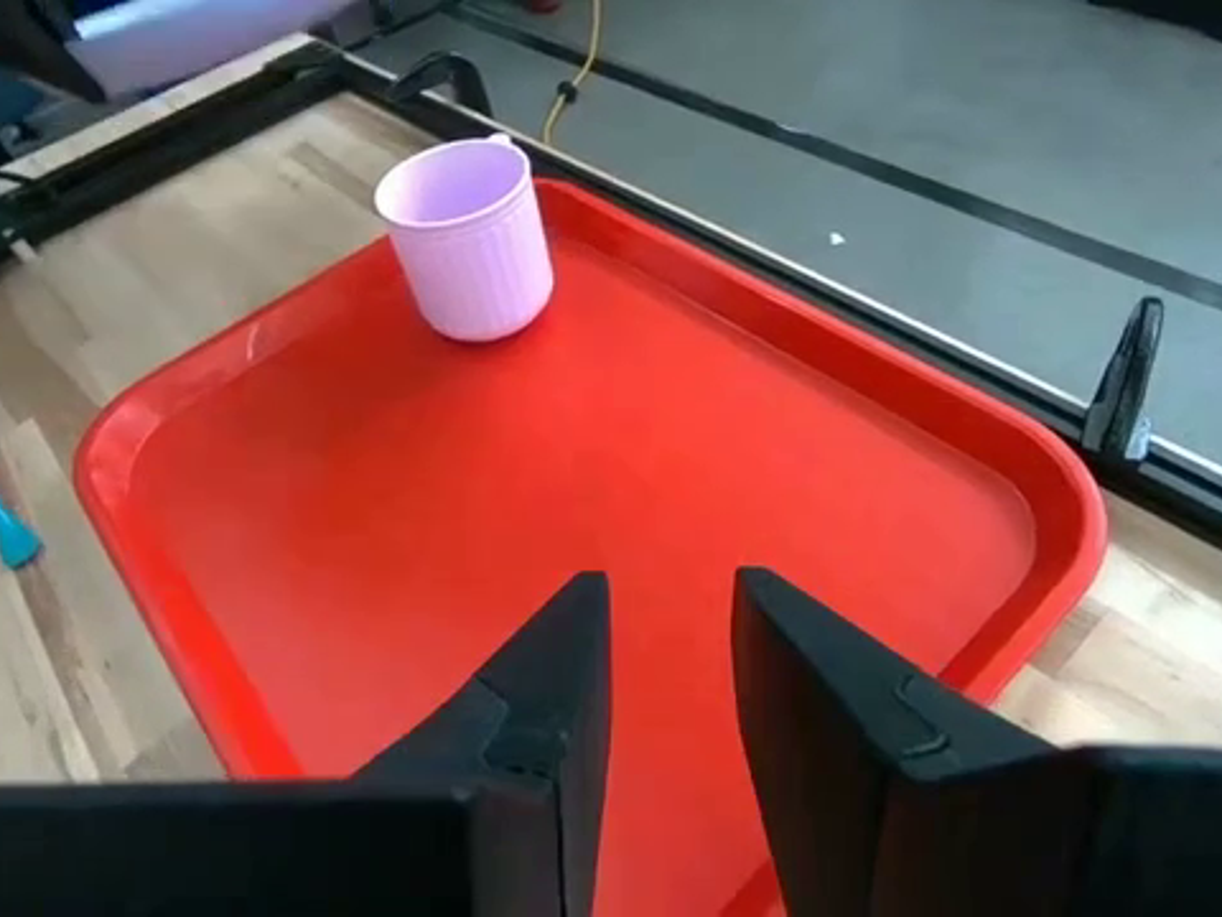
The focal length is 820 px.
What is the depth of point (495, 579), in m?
0.39
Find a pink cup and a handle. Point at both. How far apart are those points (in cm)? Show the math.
Pink cup: at (484, 250), depth ~ 43.3 cm
Handle: at (16, 536), depth ~ 44.8 cm
Gap across the image ~ 30.2 cm
Depth gap = 44.8 - 43.3 = 1.5 cm
Distance = sqrt(gap across the image**2 + depth gap**2) = sqrt(30.2**2 + 1.5**2) = 30.2 cm
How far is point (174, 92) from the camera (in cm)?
81.8
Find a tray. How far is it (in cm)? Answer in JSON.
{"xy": [355, 482], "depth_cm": 43.8}
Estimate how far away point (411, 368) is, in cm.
49.1
